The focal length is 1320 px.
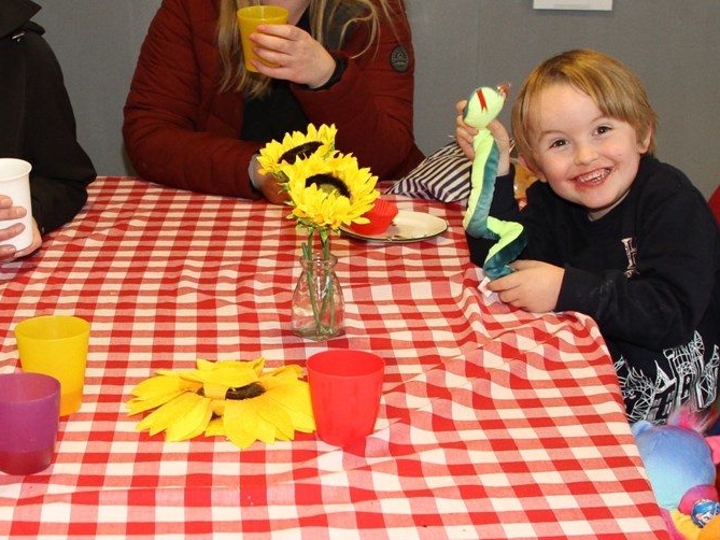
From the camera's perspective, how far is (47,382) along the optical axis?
1397 millimetres

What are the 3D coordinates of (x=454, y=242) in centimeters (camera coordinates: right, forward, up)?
(15, 211, 4)

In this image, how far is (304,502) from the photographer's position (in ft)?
4.31

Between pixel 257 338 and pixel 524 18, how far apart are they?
5.91 ft

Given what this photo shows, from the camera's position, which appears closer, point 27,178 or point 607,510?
point 607,510

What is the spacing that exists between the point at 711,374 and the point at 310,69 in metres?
0.87

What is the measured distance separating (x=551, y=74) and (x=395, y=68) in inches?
28.5

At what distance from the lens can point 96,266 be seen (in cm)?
199

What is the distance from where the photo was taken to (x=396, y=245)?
2.09 m

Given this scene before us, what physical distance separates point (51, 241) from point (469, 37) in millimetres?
1537

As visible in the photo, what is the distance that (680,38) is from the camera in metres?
3.28

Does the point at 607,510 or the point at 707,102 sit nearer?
the point at 607,510

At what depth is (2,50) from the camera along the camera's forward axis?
2.33 metres

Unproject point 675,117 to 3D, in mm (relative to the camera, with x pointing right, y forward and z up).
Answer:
(779, 3345, 379)

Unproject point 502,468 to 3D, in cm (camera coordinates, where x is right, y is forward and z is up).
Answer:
(15, 139, -21)

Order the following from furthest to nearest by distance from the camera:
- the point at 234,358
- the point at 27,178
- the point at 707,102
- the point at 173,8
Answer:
the point at 707,102
the point at 173,8
the point at 27,178
the point at 234,358

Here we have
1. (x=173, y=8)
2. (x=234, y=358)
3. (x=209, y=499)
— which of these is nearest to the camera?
(x=209, y=499)

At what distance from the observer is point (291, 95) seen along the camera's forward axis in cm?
272

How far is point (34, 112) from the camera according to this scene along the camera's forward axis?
2.32m

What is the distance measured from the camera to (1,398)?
134cm

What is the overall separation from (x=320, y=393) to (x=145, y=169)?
1.17m

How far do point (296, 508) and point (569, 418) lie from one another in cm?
37

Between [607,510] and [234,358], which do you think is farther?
[234,358]
